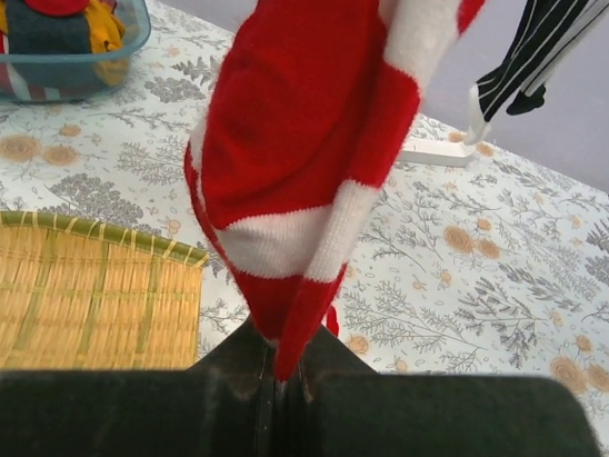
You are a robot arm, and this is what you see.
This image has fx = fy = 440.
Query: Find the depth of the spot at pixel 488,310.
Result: Approximately 47.7 cm.
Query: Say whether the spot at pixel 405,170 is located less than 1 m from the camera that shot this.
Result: yes
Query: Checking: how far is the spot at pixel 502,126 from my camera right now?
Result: 68.4 cm or so.
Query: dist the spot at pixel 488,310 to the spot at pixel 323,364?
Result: ~44.6 cm
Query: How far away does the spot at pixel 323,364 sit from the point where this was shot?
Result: The camera is 8.2 cm from the spot at pixel 323,364.
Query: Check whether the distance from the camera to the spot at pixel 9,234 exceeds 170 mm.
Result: yes
